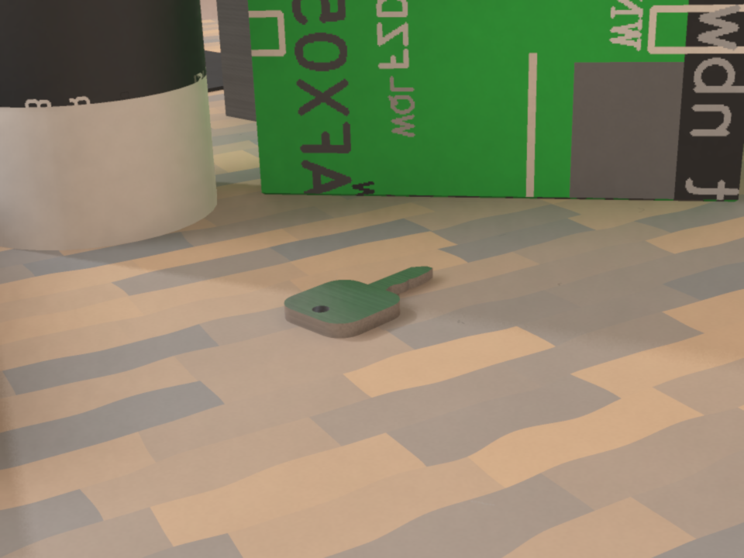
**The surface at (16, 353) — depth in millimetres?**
about 229 millimeters

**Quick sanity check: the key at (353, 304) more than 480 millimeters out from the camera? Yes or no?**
no

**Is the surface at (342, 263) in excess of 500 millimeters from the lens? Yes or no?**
no

